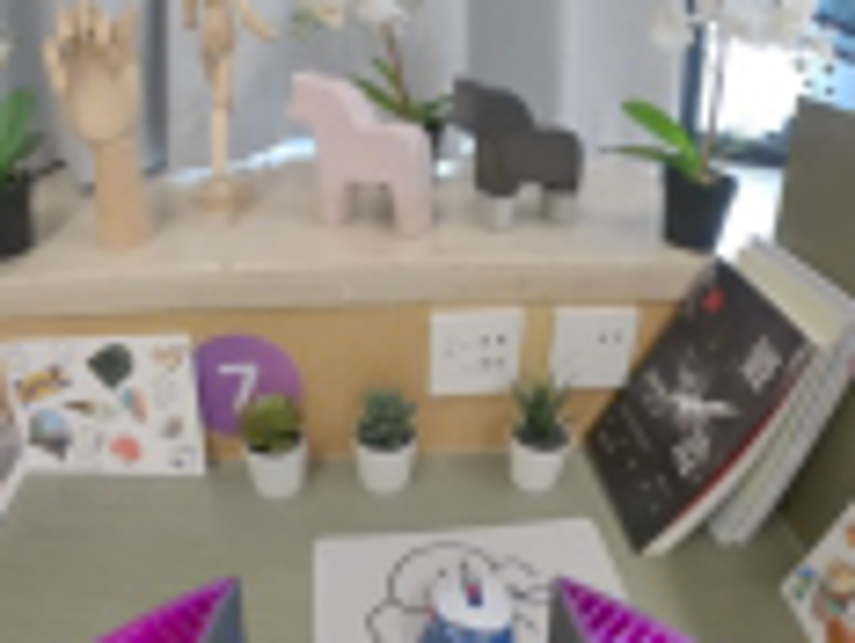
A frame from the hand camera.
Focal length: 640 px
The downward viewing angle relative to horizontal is 28 deg.
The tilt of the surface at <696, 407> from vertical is 25 deg.
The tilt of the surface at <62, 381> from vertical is 10 deg.
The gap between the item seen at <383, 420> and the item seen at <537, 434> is 9.0 centimeters.
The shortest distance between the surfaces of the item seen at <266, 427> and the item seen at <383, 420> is 5.1 centimeters.
